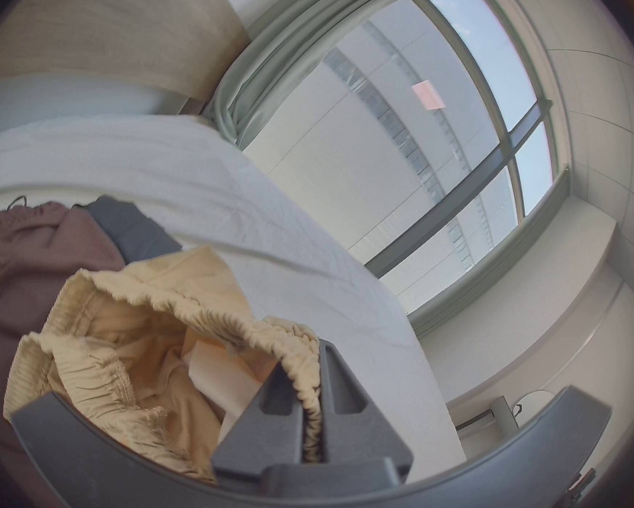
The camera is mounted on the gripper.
### What's the range from the camera to the surface at (335, 313)? [cm] Round it.
56

### Depth estimate for the surface at (232, 222), please. [cm] Round it.
44

### whats closer to the camera the surface at (471, 175) or the surface at (262, 264)
surface at (262, 264)

### How far does the camera sit from the surface at (229, 200)? [cm] Round it.
50

### Find the depth of the surface at (299, 219). [cm] Round it.
91

### Judge whether the surface at (156, 177) lies more than 70 centimeters away from the camera.
no

### Length of the straight line joining the surface at (335, 313) and the surface at (232, 222)? [cm] Round it.
39

### How far is the surface at (262, 264) to the surface at (229, 200)? [cm] Round it.
23

